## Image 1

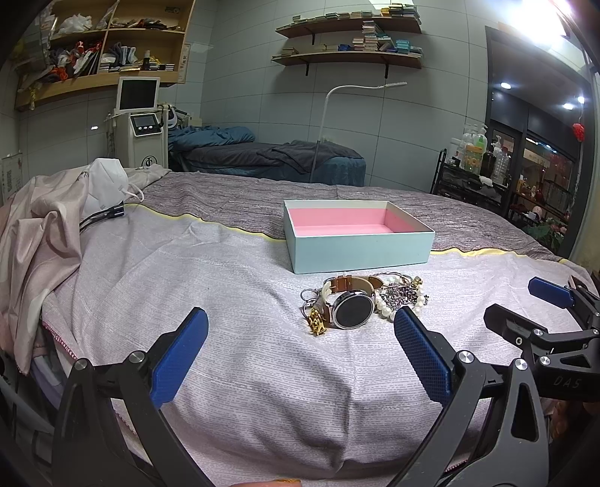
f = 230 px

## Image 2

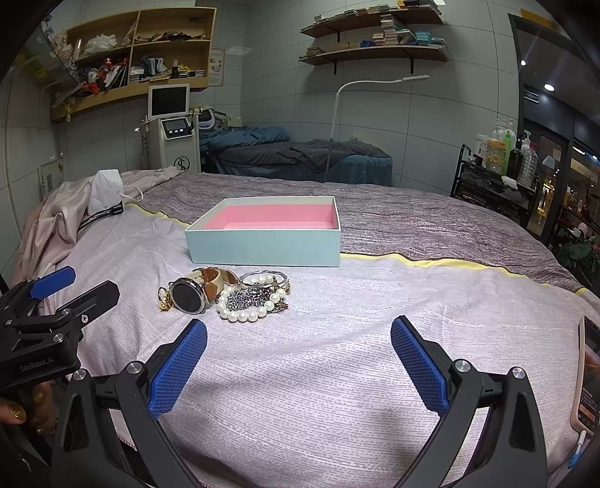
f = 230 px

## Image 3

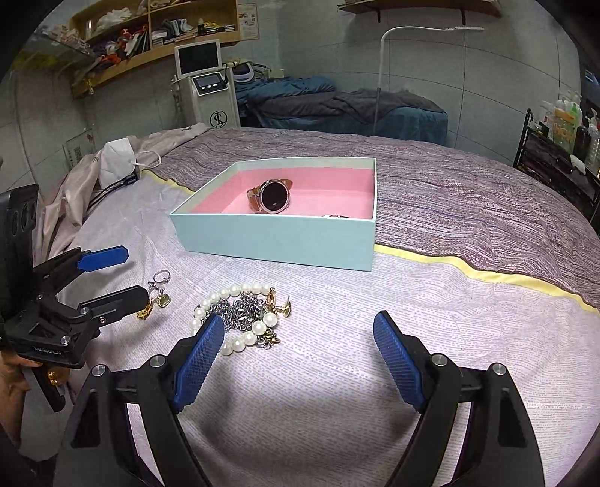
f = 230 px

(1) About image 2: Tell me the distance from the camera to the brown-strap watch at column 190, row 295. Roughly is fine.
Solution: about 205 millimetres
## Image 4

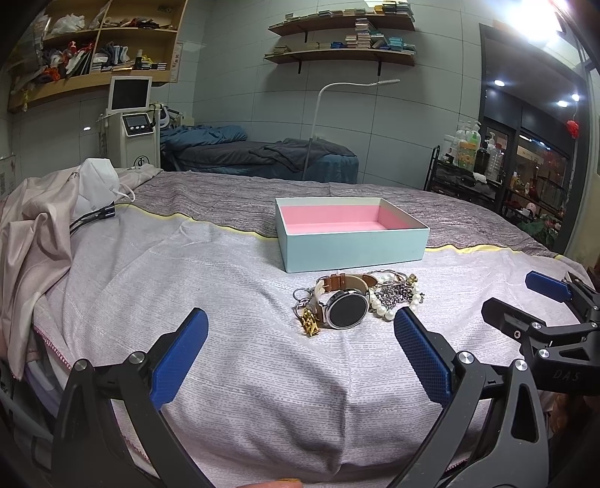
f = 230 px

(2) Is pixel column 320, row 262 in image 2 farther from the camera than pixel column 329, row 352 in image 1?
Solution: yes
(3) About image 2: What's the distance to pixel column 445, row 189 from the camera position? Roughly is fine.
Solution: about 1207 millimetres
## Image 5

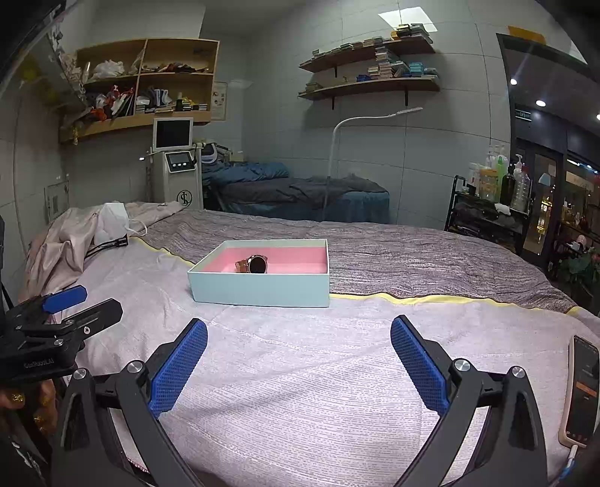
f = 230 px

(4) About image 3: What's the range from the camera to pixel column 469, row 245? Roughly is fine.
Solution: about 176 millimetres
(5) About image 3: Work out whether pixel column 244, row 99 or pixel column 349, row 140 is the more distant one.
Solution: pixel column 244, row 99
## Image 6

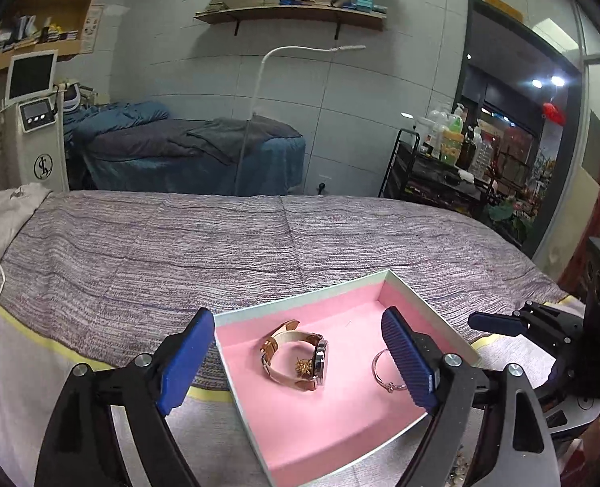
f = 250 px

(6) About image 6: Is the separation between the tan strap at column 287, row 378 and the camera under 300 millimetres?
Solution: yes
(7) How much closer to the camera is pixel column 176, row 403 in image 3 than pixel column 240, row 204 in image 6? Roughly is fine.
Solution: 402 millimetres
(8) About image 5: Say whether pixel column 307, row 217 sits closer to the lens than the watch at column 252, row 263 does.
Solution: no
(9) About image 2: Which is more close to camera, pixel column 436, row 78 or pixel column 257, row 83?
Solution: pixel column 436, row 78
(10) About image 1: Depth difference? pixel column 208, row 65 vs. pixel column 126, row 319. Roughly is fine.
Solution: about 1998 millimetres
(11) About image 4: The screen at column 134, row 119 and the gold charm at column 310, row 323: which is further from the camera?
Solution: the screen
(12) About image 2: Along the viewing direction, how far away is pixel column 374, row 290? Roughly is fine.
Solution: about 233 millimetres
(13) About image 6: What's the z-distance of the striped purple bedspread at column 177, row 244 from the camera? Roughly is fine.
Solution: about 321 millimetres
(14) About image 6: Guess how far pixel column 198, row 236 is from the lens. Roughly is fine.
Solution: about 349 millimetres
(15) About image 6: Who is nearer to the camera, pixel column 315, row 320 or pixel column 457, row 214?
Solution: pixel column 315, row 320
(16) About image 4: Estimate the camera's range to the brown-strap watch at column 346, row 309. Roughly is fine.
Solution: about 189 millimetres
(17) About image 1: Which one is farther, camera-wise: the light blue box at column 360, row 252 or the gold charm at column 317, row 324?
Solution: the light blue box
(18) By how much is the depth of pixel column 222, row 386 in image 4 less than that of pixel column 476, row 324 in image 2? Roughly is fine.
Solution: 32 millimetres
